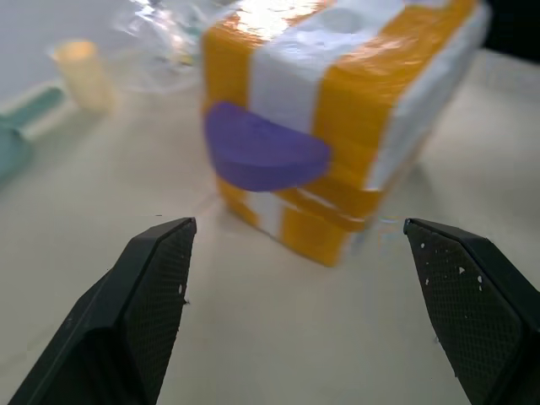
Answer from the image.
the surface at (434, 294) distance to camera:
87mm
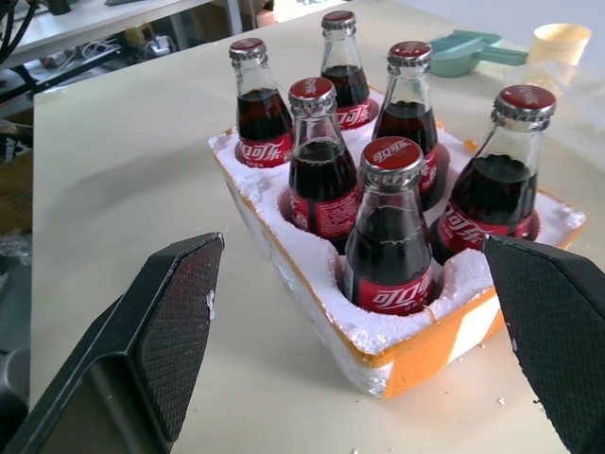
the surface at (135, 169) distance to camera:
488mm
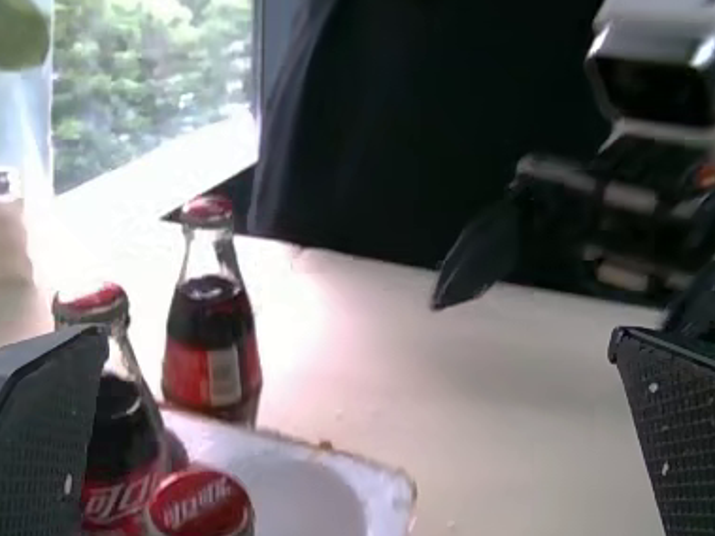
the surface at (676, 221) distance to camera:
273mm
